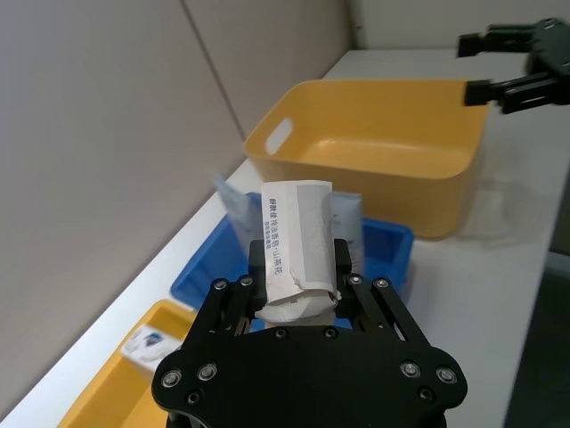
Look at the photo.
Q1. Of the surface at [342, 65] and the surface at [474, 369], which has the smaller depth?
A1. The surface at [474, 369].

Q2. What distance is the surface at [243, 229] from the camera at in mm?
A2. 376 millimetres.

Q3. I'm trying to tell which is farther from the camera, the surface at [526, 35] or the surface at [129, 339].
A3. The surface at [129, 339].

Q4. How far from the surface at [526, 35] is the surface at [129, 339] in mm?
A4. 464 millimetres.

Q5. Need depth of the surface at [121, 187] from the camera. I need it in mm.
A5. 459 millimetres.

